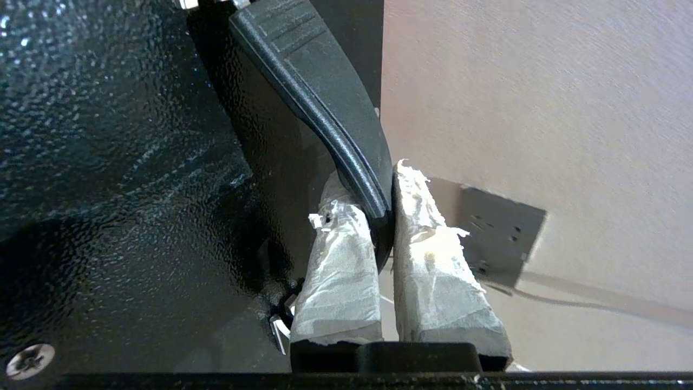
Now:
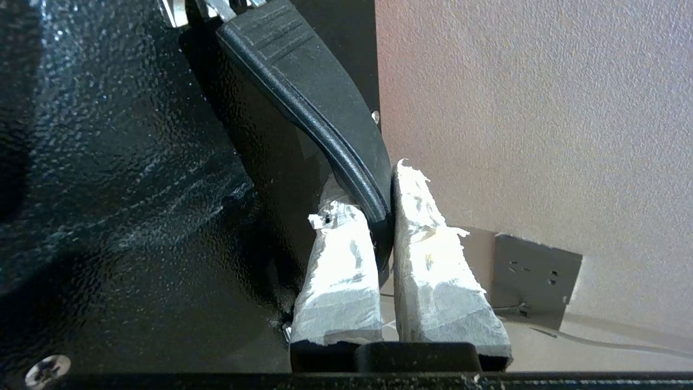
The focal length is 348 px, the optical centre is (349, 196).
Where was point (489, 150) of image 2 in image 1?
[463, 90]
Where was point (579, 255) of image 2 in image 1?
[544, 212]
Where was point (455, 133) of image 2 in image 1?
[428, 68]
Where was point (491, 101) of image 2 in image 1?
[470, 30]
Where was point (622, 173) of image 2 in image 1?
[600, 121]
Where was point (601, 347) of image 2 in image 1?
[553, 305]
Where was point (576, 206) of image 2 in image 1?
[547, 157]
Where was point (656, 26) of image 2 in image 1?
out of view
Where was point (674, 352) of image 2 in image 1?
[620, 311]
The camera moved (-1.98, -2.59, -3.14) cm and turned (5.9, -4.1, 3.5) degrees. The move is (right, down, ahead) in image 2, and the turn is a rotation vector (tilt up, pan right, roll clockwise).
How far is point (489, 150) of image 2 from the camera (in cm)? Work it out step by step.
In image 1: (463, 90)
Lens distortion: small
Without the rotation = (463, 90) rotated by (-5.9, 4.1, -3.5) degrees = (482, 118)
Disparity in y = 118 - 150 = -32 px
Pixels from centre = 118 - 196 = -78 px
Depth = (focal length * move down - pixels from centre * move ahead) / disparity = (348 * (-2.59) - (-78) * (-3.14)) / (-32) = (-901.32 - 244.92) / (-32) = -1146.24 / (-32) = 35.8 cm
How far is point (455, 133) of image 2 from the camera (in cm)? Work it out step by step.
In image 1: (428, 68)
Lens distortion: small
Without the rotation = (428, 68) rotated by (-5.9, 4.1, -3.5) degrees = (445, 100)
Disparity in y = 100 - 133 = -33 px
Pixels from centre = 100 - 196 = -96 px
Depth = (focal length * move down - pixels from centre * move ahead) / disparity = (348 * (-2.59) - (-96) * (-3.14)) / (-33) = (-901.32 - 301.44) / (-33) = -1202.76 / (-33) = 36.4 cm
